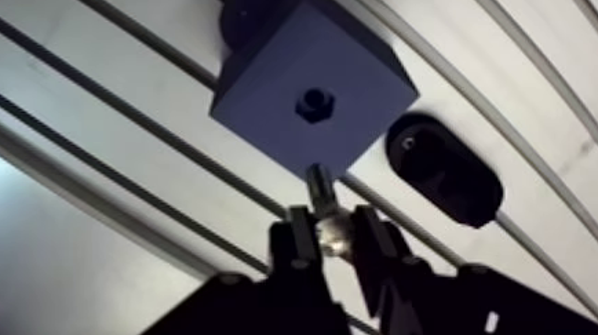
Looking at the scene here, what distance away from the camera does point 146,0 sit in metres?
0.292

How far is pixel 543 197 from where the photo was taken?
1.233 feet

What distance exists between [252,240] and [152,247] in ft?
0.245

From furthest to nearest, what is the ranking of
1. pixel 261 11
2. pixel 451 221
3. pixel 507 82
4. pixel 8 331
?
1. pixel 8 331
2. pixel 451 221
3. pixel 507 82
4. pixel 261 11

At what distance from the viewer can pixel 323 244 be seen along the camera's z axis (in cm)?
17.3

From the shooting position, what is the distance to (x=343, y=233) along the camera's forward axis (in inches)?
6.83

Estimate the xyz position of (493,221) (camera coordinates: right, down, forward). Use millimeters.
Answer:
(150, 40, 386)

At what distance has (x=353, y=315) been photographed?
1.419 ft

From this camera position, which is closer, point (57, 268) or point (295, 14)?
point (295, 14)

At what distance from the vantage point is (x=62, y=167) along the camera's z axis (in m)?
0.352

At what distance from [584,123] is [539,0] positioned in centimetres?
10.7

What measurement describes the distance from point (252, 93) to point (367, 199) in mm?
152

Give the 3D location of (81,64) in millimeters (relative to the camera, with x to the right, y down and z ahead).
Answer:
(-136, -66, 311)

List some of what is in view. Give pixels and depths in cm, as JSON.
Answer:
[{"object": "bolt", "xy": [321, 184], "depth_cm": 20.0}, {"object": "block", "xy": [346, 47], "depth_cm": 24.2}]

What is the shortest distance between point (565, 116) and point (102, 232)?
344 mm

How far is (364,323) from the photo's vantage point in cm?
44.0

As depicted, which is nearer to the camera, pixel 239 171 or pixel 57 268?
pixel 239 171

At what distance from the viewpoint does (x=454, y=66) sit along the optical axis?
328 mm
